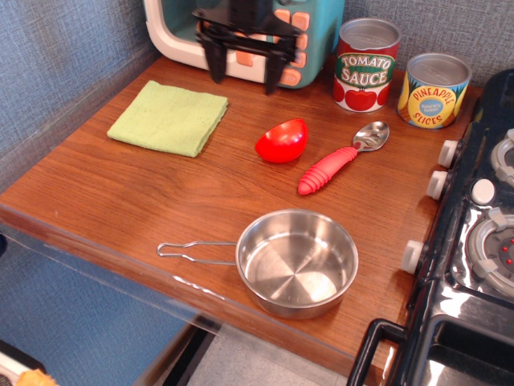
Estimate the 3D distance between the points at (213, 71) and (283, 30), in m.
0.084
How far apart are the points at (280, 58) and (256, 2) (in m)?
0.053
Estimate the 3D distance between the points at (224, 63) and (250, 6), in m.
0.082
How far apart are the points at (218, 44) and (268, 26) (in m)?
0.051
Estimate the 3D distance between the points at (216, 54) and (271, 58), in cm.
5.7
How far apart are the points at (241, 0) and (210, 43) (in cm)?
5.5
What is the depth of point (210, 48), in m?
0.459
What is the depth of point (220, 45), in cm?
46.4
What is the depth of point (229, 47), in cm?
46.2
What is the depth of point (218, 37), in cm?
45.8
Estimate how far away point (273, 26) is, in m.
0.439
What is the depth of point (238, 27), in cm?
43.5
